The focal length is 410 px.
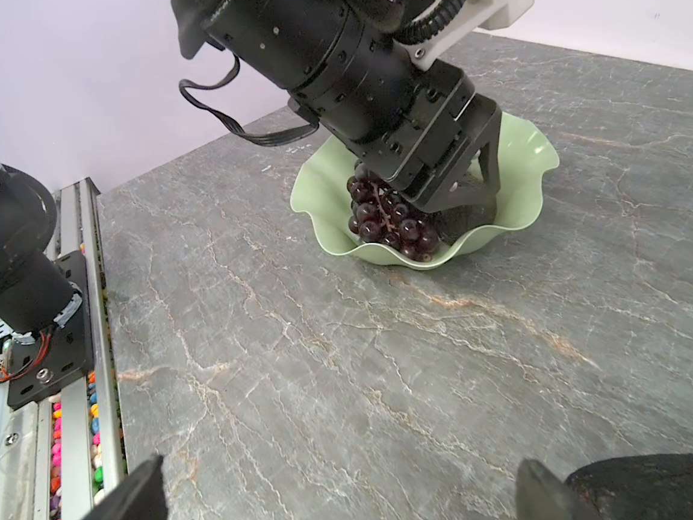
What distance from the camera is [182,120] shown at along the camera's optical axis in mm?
692

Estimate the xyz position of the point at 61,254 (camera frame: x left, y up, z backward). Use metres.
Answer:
(0.370, 0.007, -0.515)

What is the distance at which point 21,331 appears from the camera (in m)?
0.391

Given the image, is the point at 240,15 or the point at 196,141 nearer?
the point at 240,15

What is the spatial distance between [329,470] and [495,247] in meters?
0.223

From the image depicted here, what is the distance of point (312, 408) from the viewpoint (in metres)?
0.291

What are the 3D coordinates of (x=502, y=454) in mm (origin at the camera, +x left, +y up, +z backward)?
(-93, -108, -245)

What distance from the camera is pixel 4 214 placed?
331 millimetres

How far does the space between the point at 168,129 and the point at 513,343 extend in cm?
64.0

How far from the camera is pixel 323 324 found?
343 millimetres

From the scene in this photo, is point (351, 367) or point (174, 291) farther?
point (174, 291)

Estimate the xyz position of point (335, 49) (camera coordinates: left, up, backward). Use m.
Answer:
(0.005, 0.093, -0.189)

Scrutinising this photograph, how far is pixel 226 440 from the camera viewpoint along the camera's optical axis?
0.947ft

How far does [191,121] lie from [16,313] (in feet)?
1.404

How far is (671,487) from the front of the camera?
17.9 cm

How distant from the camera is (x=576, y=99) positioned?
505mm

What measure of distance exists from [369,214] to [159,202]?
346 mm

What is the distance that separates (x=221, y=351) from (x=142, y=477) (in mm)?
271

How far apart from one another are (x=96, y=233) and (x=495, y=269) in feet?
1.668

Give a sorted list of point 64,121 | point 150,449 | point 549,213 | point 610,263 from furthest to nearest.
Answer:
point 64,121 → point 549,213 → point 610,263 → point 150,449

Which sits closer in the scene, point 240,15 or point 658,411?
point 240,15

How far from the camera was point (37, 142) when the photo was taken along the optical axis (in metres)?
0.610

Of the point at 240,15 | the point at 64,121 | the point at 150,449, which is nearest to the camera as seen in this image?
the point at 240,15
